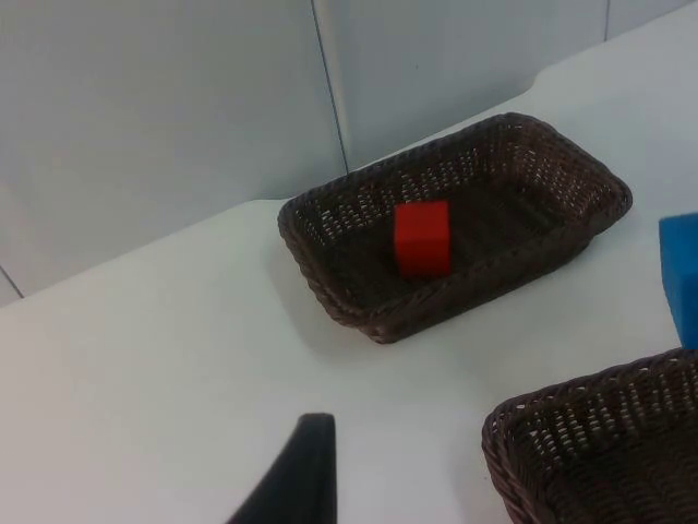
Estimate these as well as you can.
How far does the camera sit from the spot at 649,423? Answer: 493 millimeters
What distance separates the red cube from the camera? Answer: 598 millimeters
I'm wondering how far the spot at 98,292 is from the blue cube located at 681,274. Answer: 583 millimeters
